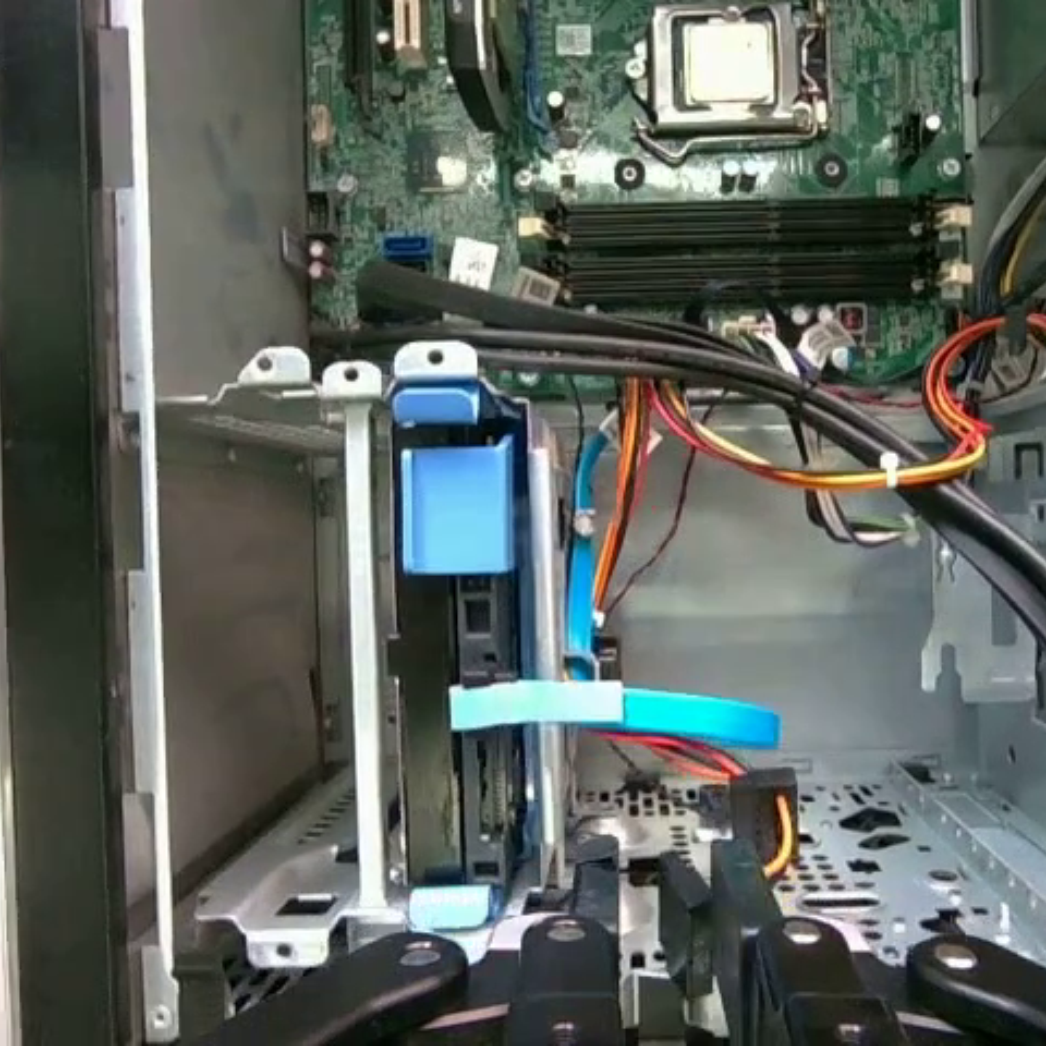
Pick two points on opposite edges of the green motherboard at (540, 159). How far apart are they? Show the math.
True size ≈ 24.4 cm
Opposite edges: (310, 163), (964, 153)
Apparent size = √((964 - 310)² + (163 - 153)²) = 654 px
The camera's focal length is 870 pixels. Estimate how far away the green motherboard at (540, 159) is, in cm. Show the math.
Depth = focal length × true size / apparent size = 870 × 24.4 / 654 = 32.5 cm
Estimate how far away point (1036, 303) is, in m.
0.32
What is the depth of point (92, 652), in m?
0.17
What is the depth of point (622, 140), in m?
0.32
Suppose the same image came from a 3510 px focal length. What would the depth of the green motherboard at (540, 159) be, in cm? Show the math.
Depth = focal length × true size / apparent size = 3510 × 24.4 / 654 = 131.0 cm
